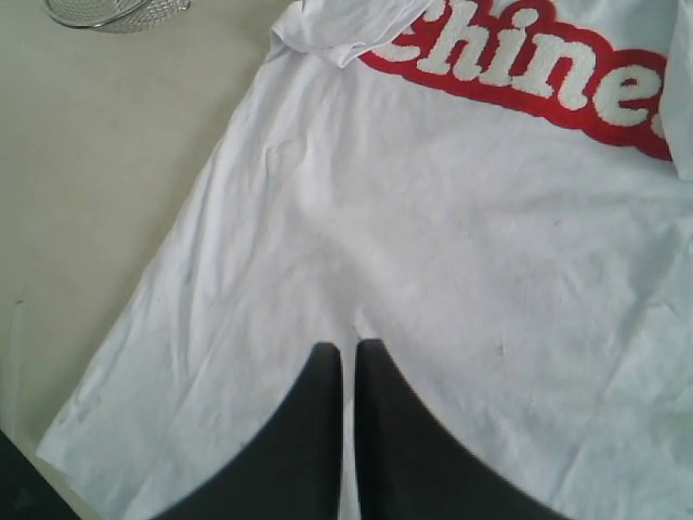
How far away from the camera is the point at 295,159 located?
428 mm

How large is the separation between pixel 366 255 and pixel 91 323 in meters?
0.248

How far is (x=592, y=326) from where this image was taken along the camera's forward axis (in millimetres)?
323

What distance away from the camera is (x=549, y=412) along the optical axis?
31.6 centimetres

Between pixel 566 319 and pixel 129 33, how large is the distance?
49.6 cm

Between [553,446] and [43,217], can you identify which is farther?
[43,217]

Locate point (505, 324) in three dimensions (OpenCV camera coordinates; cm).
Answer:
(10.2, 5.6, 34.0)

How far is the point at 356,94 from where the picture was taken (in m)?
0.426

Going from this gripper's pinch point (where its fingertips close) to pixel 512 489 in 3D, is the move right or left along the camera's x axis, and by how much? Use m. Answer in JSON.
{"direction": "right", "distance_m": 0.021}

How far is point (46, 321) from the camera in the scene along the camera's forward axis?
0.473 meters

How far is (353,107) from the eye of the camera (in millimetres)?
424

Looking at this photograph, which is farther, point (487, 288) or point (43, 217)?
point (43, 217)

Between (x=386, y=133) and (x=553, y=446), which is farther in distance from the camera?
(x=386, y=133)

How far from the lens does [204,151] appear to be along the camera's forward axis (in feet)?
1.554

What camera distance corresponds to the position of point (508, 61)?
387 mm

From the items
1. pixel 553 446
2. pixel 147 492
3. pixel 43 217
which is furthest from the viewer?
pixel 43 217

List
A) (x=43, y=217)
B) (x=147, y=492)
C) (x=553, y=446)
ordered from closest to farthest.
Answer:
(x=553, y=446) < (x=147, y=492) < (x=43, y=217)

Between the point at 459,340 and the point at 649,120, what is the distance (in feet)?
0.609

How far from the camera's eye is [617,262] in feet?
1.080

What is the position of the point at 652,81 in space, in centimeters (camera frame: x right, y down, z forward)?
(20.0, -10.0, 35.0)

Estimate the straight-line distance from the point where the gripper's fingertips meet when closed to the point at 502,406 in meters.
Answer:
0.237

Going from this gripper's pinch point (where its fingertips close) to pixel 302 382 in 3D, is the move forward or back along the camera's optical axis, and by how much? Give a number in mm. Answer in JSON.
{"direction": "back", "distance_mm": 25}

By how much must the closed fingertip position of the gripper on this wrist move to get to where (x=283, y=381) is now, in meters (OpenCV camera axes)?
(-0.043, 0.071, 0.255)

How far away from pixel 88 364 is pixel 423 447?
43.6 centimetres

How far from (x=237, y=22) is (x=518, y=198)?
1.042ft

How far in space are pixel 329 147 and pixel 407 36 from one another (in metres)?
0.109

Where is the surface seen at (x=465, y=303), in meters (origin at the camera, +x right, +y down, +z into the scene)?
(0.079, 0.045, 0.352)
